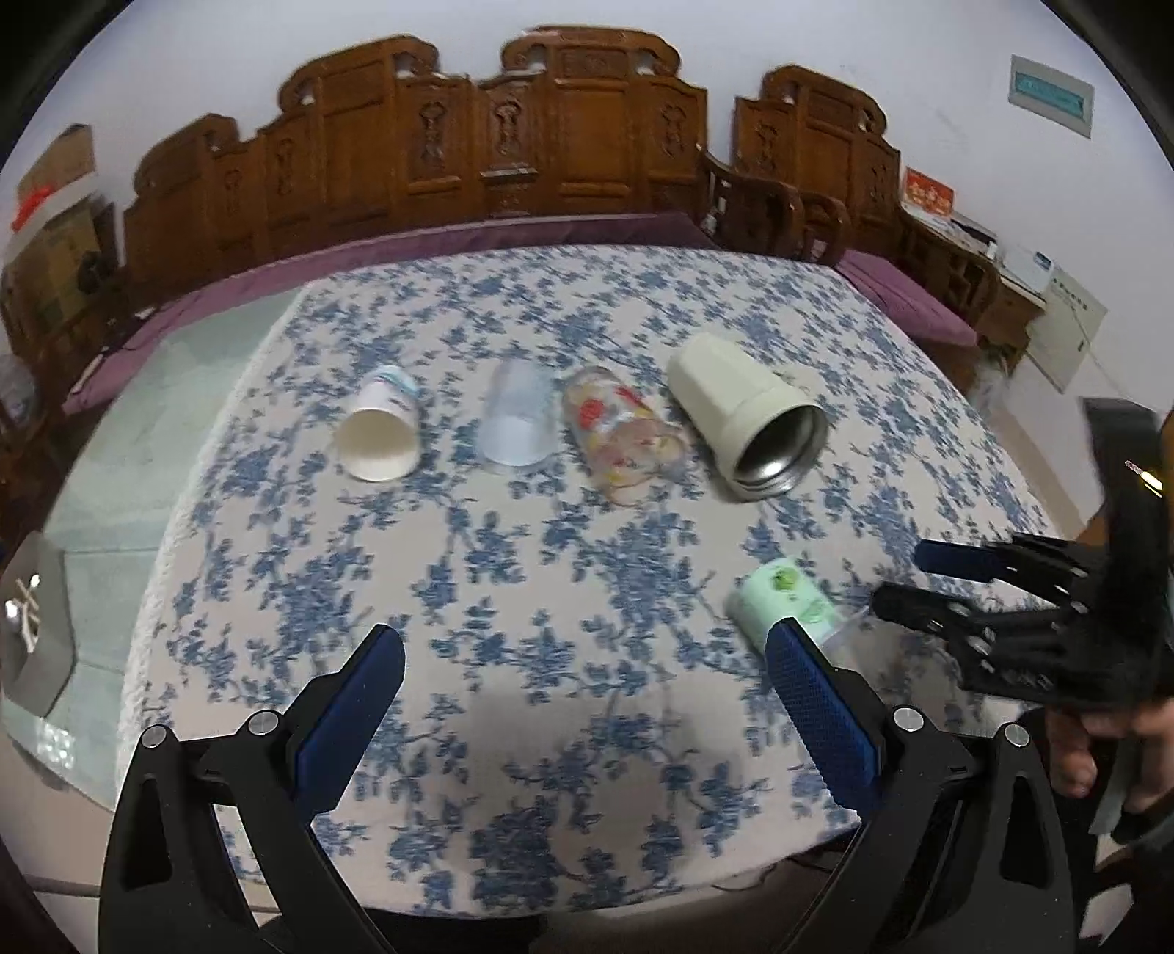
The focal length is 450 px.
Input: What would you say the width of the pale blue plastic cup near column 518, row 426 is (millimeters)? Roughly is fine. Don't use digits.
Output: fifty-eight millimetres
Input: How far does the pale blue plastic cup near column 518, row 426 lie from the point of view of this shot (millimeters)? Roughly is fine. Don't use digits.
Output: three hundred twenty-one millimetres
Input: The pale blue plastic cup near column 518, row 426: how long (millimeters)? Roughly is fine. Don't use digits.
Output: eighty-five millimetres
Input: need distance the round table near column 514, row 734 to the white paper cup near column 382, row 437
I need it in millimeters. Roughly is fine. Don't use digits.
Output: two hundred thirty millimetres
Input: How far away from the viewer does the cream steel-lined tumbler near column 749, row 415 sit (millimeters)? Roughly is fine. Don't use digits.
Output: two hundred eighty-eight millimetres
